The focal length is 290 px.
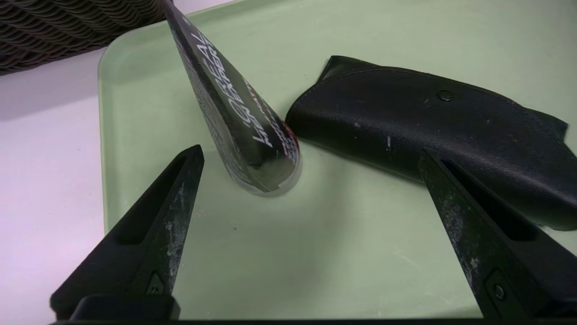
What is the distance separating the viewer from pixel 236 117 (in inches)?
3.79

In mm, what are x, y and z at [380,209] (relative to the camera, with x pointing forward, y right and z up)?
(196, 62, -30)

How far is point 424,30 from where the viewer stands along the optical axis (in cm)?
22.7

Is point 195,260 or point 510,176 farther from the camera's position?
point 195,260

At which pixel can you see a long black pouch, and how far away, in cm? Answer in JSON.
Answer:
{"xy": [428, 121], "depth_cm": 16.9}

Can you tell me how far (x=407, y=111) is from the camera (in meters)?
0.17

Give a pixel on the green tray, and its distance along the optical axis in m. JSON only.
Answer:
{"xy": [342, 253], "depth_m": 0.191}

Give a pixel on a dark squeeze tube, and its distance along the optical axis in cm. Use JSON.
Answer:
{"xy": [235, 104], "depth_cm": 10.3}

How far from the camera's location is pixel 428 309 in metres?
0.18

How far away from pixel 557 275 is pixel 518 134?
127 mm

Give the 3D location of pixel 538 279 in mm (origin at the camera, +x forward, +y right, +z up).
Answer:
(64, 56, -26)

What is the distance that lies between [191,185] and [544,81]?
0.25 metres

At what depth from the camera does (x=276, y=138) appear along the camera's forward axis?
4.88 inches

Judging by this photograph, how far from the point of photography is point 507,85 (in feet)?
0.68

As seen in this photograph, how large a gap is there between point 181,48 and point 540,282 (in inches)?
4.81

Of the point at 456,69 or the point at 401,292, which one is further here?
the point at 456,69

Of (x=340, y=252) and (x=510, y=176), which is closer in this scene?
(x=510, y=176)

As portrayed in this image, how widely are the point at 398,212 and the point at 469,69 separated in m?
0.12

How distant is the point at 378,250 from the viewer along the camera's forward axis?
0.19 metres

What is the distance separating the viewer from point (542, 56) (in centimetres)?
21.0
